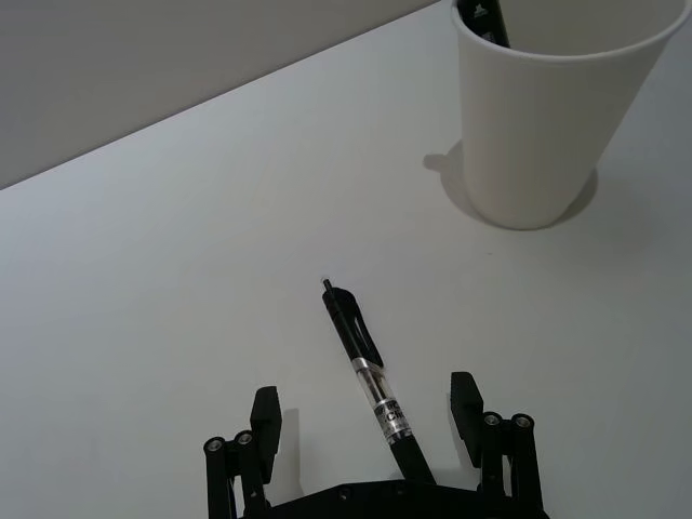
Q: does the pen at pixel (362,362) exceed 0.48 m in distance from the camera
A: no
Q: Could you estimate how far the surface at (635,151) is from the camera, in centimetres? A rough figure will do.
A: 26 cm
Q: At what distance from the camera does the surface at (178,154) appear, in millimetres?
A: 327 mm
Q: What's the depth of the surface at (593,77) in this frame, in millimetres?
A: 153 mm
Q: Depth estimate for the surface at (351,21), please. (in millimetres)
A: 390 mm
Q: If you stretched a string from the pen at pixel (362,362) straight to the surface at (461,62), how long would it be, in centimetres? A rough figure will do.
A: 14 cm
